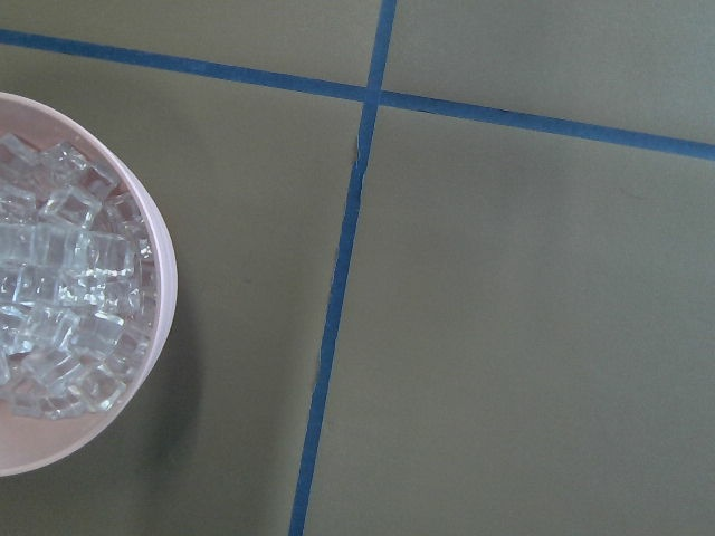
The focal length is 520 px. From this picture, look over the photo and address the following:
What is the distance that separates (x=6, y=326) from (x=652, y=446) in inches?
16.59

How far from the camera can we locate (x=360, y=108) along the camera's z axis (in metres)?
0.352

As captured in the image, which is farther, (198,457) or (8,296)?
(198,457)

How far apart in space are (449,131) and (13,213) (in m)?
0.279

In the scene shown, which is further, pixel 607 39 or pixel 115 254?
pixel 607 39

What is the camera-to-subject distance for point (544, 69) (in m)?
0.347

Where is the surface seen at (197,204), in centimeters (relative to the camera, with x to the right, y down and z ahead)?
(-11.2, -4.2, 35.7)

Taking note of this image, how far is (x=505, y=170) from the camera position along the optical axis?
350 mm

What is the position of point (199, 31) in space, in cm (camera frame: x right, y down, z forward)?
(-10.9, -16.1, 35.4)

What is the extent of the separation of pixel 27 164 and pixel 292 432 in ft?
0.789

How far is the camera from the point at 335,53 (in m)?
0.351

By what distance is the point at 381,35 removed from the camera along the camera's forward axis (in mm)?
350

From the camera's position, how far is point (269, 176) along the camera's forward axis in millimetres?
355

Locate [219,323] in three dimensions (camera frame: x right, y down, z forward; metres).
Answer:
(-0.097, 0.040, 0.359)

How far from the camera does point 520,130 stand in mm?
349

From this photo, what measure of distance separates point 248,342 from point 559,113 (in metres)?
0.263

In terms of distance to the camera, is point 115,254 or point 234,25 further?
point 234,25

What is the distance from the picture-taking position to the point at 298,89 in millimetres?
353

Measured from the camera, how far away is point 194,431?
362 millimetres

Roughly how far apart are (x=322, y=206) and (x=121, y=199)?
12.6cm

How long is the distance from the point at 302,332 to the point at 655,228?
25.0 cm
